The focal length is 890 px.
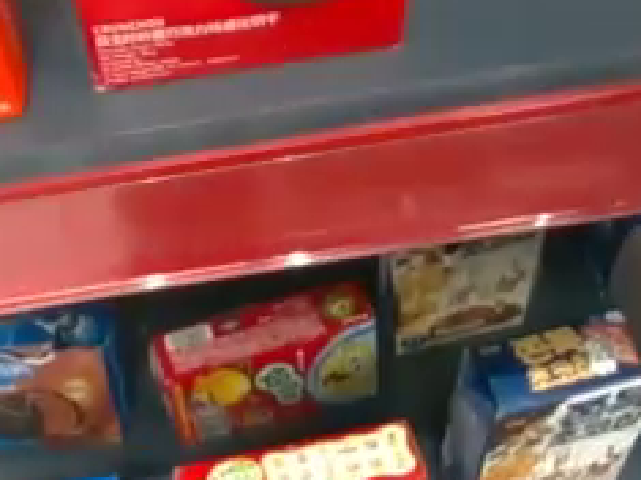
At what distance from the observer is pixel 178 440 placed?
62.7 centimetres

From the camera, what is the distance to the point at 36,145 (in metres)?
0.26

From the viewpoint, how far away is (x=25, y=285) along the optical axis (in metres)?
0.26

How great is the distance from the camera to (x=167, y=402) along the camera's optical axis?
595 millimetres

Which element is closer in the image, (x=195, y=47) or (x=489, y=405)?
(x=195, y=47)

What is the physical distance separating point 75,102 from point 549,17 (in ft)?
0.48

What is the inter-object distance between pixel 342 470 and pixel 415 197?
306 mm

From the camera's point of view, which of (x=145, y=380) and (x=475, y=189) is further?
(x=145, y=380)

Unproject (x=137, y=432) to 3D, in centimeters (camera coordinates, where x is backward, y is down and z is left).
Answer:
(-62.9, 13.7, 12.9)

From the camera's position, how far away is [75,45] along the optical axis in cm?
28.6

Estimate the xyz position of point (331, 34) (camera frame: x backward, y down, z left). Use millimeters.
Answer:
(-274, -60, -3)

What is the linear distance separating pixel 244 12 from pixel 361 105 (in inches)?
1.68

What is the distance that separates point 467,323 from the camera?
664 millimetres

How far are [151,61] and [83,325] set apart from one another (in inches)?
13.38

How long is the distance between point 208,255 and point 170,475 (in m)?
0.39

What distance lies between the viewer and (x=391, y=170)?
0.27m

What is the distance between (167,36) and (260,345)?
13.41 inches

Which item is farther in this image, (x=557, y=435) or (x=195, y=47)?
(x=557, y=435)

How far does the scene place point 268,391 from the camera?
606 millimetres

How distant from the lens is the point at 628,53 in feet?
0.93

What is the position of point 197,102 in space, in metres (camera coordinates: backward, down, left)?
(-0.268, -0.041, 0.036)

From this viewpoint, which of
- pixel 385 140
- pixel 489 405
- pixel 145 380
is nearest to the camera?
pixel 385 140

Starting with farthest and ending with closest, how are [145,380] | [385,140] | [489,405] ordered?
[145,380], [489,405], [385,140]
